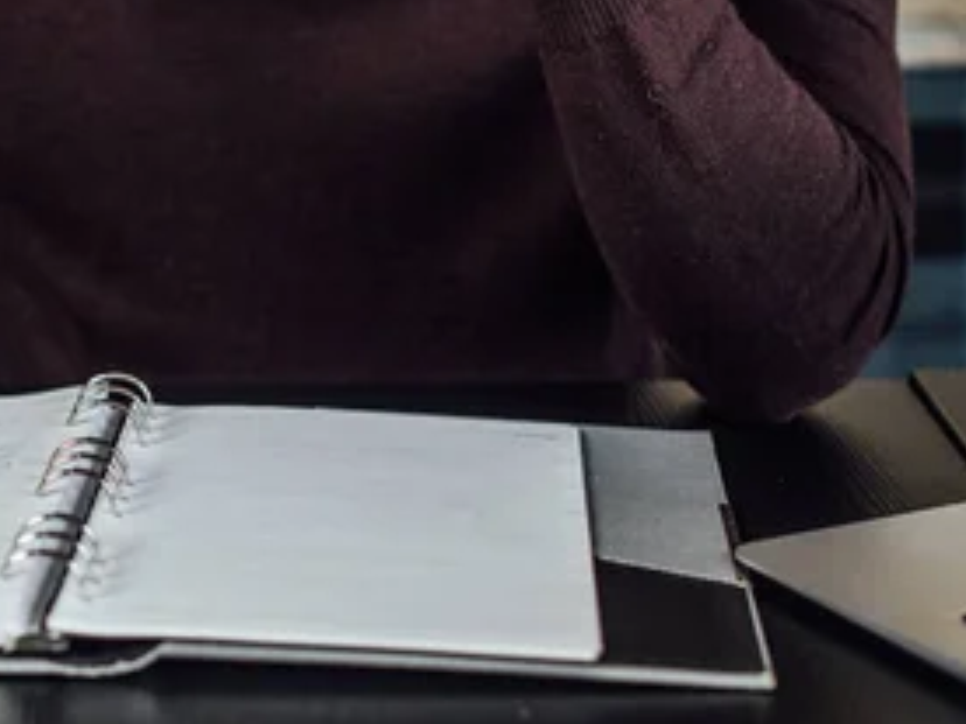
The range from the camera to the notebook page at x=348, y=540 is 122 centimetres.
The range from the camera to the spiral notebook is 121 centimetres.
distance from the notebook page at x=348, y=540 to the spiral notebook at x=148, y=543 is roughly 6 centimetres
